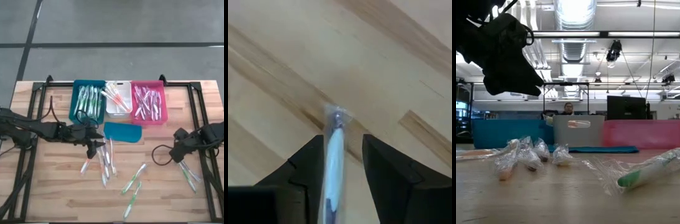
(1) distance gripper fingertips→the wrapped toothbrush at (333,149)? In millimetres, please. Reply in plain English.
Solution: Looks like 34mm.
